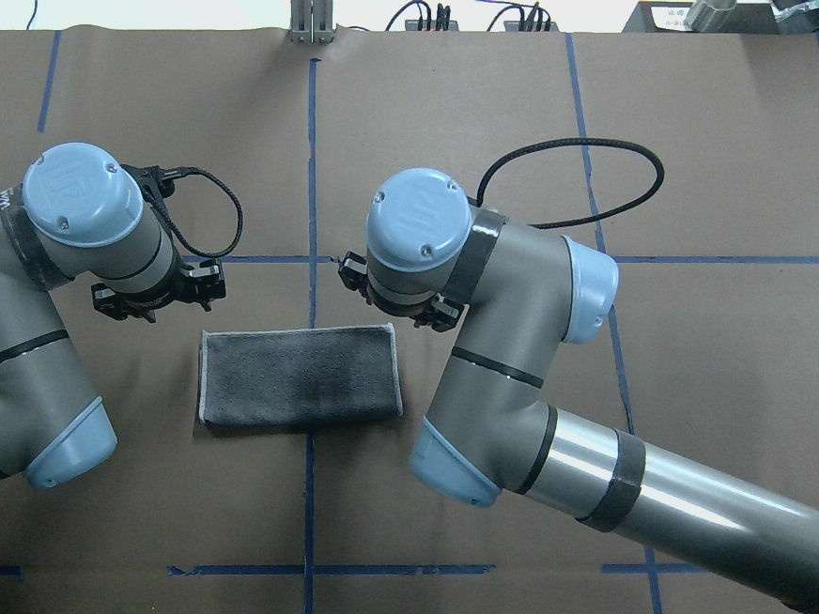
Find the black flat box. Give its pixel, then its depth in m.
(646, 17), 1.113 m
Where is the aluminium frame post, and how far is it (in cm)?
(311, 21), 99.0 cm
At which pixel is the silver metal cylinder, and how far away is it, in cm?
(704, 16), 108.2 cm
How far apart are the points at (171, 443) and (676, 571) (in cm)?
61.4
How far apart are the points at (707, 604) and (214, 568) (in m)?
0.565
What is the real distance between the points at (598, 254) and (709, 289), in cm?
50.1
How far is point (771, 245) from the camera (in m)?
0.905
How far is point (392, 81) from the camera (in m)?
1.006
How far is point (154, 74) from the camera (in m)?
1.010
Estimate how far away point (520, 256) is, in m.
0.490
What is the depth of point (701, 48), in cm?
103.0
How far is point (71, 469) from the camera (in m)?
0.505
